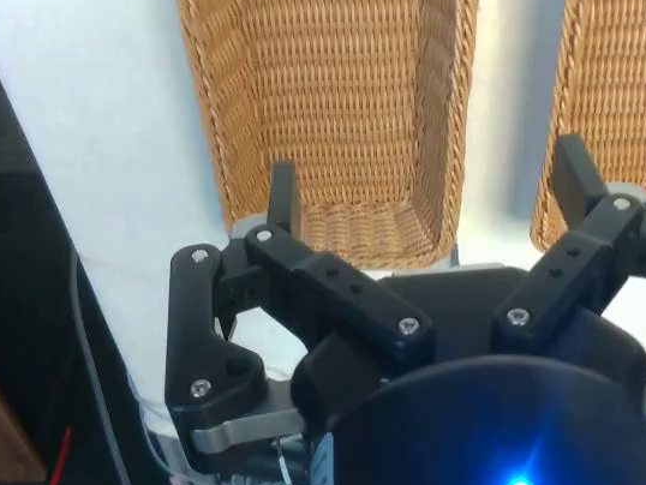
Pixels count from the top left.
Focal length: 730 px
Q1. Can you estimate how far the surface at (x=262, y=151) is from the surface at (x=34, y=153)?
A1. 20.7 cm

Q2. The surface at (x=141, y=43) or the surface at (x=156, y=379), farther from camera?
A2. the surface at (x=156, y=379)

Q3. Measure how far the surface at (x=23, y=227) and the surface at (x=141, y=43) are from each other.
A3. 96.8 cm

Q4. Quick one: depth of the surface at (x=23, y=227)?
A4. 143.8 cm

Q5. Report the depth value at the surface at (x=34, y=153).
A5. 66.2 cm

